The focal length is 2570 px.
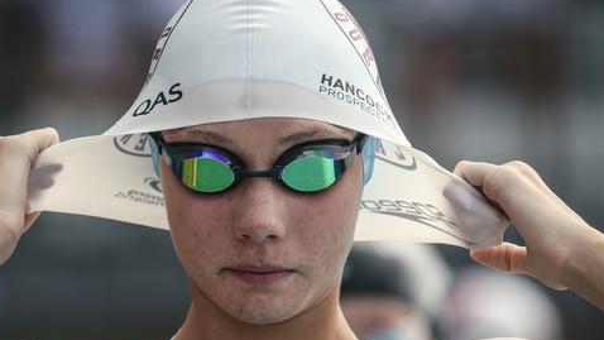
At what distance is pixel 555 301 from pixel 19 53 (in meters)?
7.72

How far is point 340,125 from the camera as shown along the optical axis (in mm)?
5842

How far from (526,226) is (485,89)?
75.7 ft

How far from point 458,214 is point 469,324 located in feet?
32.4

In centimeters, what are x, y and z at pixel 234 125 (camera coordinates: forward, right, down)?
(569, -15, -10)

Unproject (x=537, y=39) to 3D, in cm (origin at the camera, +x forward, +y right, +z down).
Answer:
(2932, 268, -148)

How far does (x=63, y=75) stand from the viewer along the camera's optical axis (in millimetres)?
28890

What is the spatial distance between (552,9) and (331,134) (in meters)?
23.8

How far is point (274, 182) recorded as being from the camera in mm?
5613

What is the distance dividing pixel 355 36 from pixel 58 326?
18397mm

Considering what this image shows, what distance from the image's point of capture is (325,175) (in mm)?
5700

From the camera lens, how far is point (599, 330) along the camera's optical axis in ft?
80.3

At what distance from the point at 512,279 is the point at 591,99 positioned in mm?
8916

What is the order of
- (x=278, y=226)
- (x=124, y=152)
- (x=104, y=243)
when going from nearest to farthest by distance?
(x=278, y=226), (x=124, y=152), (x=104, y=243)

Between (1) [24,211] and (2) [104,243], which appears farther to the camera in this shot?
(2) [104,243]

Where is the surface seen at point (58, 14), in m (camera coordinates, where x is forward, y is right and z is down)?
(29.41, -2.78, -1.78)

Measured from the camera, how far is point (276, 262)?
219 inches

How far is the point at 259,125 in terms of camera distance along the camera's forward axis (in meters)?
5.70

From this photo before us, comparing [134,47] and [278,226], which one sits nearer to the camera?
[278,226]

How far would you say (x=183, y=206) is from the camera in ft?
18.9

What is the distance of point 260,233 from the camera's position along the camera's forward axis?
549 cm

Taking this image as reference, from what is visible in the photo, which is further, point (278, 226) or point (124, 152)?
point (124, 152)

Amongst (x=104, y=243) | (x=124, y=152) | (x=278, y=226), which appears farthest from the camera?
(x=104, y=243)
